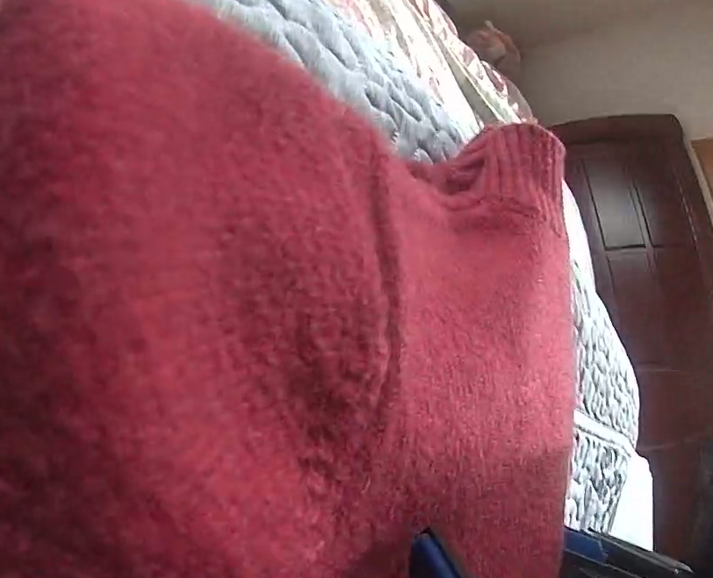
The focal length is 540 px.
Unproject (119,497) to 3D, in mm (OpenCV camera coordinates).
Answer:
(-28, 24, 55)

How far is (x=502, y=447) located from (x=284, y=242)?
10.1 cm

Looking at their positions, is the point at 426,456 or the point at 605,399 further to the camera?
the point at 605,399

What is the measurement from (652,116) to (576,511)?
1548 mm

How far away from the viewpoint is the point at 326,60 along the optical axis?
0.20 m

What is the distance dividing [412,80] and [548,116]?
1651 millimetres

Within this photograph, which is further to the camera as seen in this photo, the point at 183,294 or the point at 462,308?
the point at 462,308

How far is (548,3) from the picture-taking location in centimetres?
169.4

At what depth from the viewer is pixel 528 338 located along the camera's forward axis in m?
0.18

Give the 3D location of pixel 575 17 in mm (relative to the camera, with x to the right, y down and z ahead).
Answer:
(866, -1042, 1733)

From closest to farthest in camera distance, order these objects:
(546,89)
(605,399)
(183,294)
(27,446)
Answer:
(27,446)
(183,294)
(605,399)
(546,89)

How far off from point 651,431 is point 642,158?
32.06 inches

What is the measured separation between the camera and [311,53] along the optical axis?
0.19m

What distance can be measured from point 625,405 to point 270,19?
0.52 m

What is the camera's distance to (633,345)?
132.4 cm

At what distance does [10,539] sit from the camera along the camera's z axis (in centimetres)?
4.7

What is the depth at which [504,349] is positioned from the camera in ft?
0.55

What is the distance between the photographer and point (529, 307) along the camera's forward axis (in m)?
0.19

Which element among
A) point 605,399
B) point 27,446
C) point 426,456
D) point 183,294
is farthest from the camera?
point 605,399

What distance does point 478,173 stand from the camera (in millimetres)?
228

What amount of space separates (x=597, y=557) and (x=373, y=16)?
3.055 feet

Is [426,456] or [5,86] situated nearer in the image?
[5,86]

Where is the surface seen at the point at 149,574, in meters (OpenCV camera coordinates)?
(-0.025, 0.036, 0.057)
